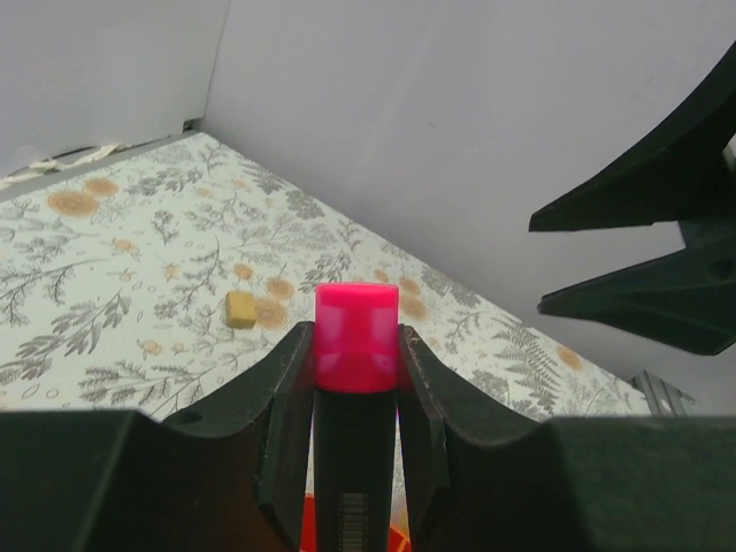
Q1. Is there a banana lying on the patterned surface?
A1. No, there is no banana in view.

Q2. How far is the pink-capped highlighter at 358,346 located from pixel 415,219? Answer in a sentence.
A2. The Euclidean distance from the pink-capped highlighter at 358,346 to pixel 415,219 measures 52.4 cm.

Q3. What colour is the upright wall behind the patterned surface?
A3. Light grey

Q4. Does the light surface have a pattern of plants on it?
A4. Yes, it is printed with leafy plants and flowers.

